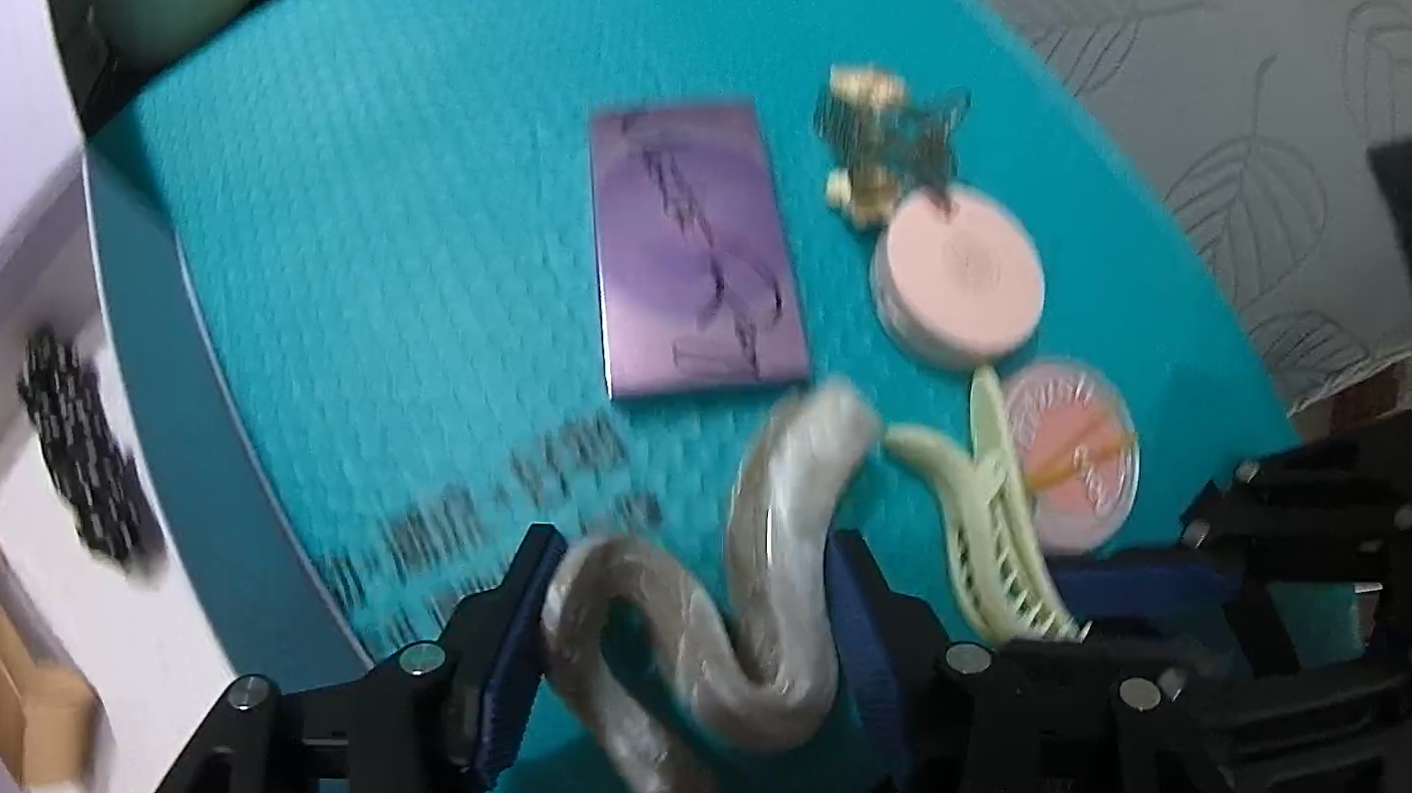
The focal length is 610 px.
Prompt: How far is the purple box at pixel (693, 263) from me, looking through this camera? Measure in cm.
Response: Roughly 15.1 cm.

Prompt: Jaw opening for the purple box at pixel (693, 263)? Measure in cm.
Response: Roughly 4.8 cm.

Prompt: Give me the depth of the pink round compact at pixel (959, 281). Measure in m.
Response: Roughly 0.149 m.

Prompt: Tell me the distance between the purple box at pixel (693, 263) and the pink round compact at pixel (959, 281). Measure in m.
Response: Roughly 0.070 m.

